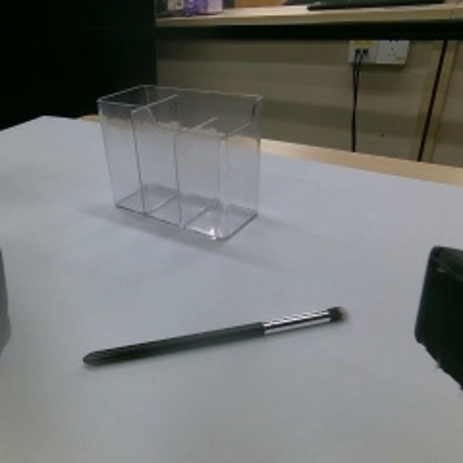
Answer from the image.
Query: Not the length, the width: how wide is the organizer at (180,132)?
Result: ~13.4cm
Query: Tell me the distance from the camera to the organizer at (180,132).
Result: ~30.7cm
